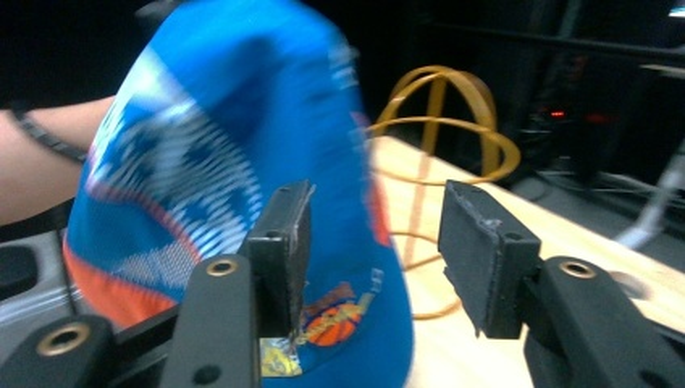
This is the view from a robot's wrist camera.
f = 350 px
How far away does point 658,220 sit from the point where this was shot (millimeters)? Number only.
1596
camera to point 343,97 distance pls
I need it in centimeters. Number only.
14.4
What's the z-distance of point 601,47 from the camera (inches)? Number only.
38.0
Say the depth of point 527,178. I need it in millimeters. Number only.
1948
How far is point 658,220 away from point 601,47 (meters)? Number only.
1.099
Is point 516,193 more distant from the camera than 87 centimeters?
yes
